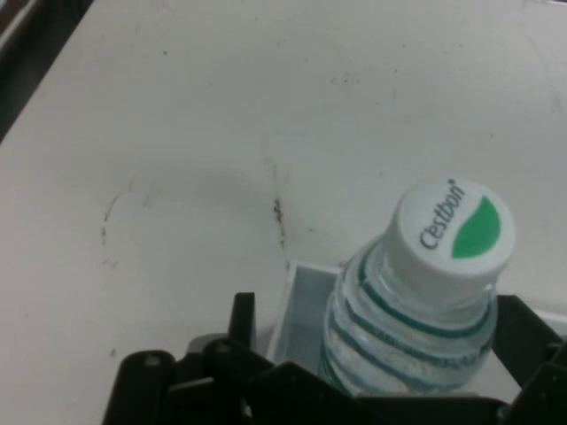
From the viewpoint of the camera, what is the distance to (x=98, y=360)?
31.4 centimetres

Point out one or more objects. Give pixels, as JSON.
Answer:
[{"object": "bottle", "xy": [416, 320]}]

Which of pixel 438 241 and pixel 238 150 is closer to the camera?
pixel 438 241

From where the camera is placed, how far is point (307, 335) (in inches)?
12.26

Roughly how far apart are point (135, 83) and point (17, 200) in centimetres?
13.3

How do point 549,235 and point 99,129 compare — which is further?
point 99,129

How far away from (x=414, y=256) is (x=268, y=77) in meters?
0.331

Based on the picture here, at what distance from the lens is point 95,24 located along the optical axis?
1.587 feet

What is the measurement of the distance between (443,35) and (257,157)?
209mm

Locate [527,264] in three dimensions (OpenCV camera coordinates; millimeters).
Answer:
(156, 34, 347)

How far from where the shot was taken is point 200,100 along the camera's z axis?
43.1 cm

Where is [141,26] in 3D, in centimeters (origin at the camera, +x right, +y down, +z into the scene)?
(-12.7, -16.6, 48.2)

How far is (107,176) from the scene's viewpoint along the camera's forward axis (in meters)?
0.389

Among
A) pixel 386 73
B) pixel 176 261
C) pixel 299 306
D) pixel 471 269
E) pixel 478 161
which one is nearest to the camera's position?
pixel 471 269

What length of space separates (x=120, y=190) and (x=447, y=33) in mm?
310

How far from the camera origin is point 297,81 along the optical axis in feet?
1.449

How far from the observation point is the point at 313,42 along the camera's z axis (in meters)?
0.469

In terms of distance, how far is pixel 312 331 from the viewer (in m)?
0.311
